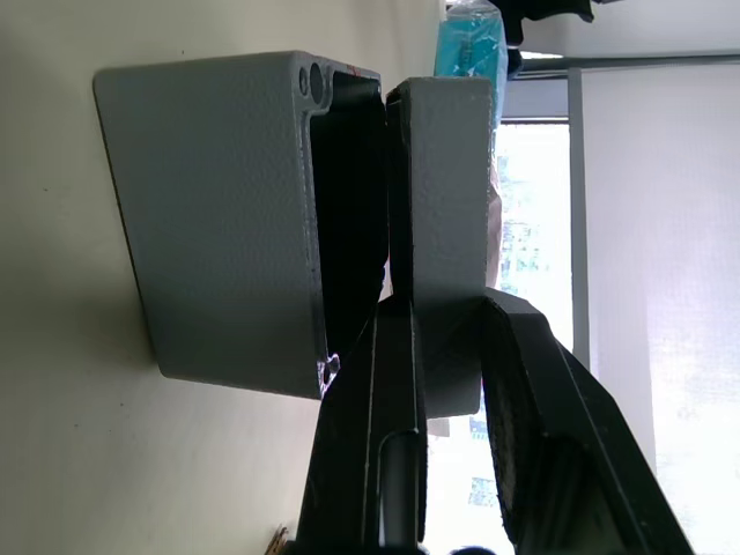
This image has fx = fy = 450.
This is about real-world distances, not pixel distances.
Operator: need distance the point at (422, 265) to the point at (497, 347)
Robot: 2.1 cm
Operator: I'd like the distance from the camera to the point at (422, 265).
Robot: 8.9 cm
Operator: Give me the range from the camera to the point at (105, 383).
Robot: 8.6 cm
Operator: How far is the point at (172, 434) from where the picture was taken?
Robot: 10.5 cm
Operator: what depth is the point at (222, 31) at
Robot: 11.9 cm
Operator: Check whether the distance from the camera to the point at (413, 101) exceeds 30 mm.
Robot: yes
